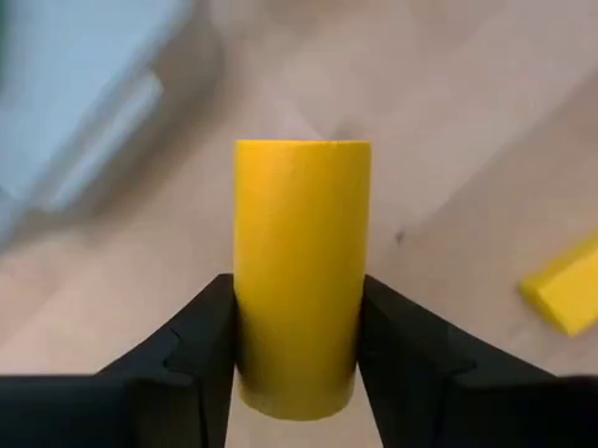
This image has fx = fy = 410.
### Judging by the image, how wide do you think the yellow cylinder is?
The width across the yellow cylinder works out to 28 millimeters.

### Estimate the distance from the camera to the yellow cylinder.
The yellow cylinder is at a depth of 77 millimeters.

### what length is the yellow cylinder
At its longest, the yellow cylinder measures roughly 58 millimeters.

